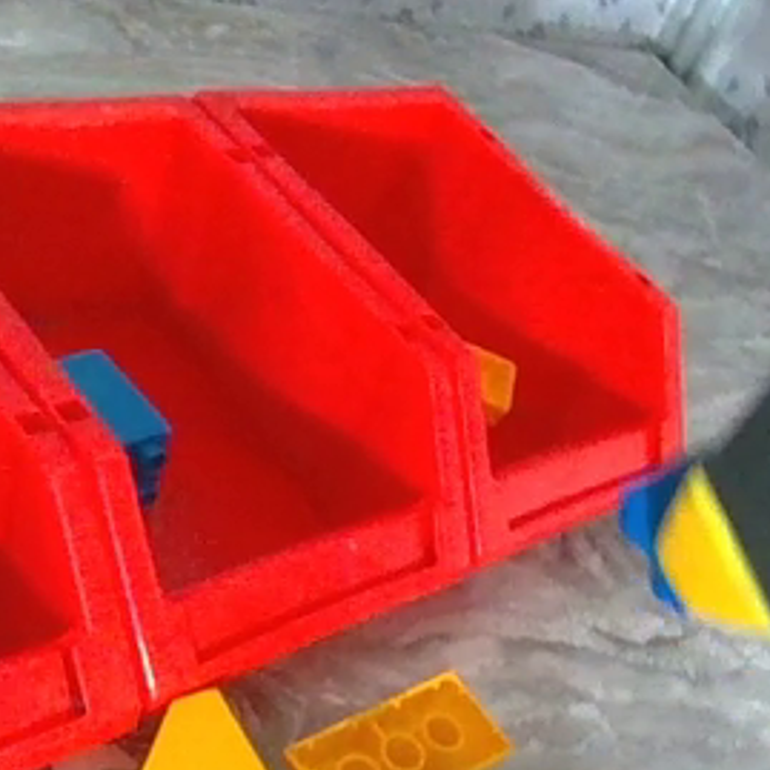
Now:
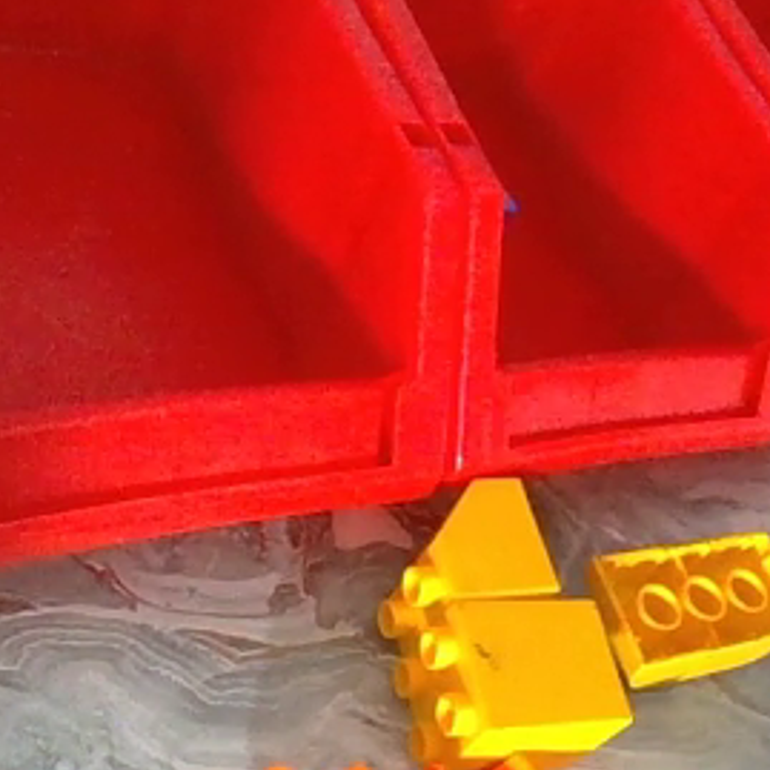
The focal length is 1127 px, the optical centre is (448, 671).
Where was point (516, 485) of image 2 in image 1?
[214, 695]
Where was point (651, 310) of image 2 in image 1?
[328, 482]
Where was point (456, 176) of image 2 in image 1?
[76, 449]
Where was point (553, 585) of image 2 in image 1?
out of view
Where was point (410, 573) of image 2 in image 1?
out of view
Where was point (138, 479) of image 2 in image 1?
out of view
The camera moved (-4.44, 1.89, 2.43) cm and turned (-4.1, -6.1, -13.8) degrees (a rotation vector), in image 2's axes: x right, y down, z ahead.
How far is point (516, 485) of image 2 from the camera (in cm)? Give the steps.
Same point in image 1: (214, 695)
Lens distortion: small
Without the rotation = (214, 695) rotated by (4.1, 6.1, 13.8) degrees = (346, 574)
Shift in x = 346 - 516 = -170 px
Pixels from centre = 346 - 448 = -102 px
Depth = (focal length * move right - pixels from centre * move ahead) / shift = (1127 * (-4.44) - (-102) * 2.43) / (-170) = (-5003.88 - (-247.86)) / (-170) = -4756.02 / (-170) = 28.0 cm
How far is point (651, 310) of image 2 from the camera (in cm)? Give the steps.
Same point in image 1: (328, 482)
Lens distortion: small
Without the rotation = (328, 482) rotated by (4.1, 6.1, 13.8) degrees = (505, 390)
Shift in x = 505 - 651 = -146 px
Pixels from centre = 505 - 448 = 57 px
Depth = (focal length * move right - pixels from centre * move ahead) / shift = (1127 * (-4.44) - 57 * 2.43) / (-146) = (-5003.88 - 138.51) / (-146) = -5142.39 / (-146) = 35.2 cm
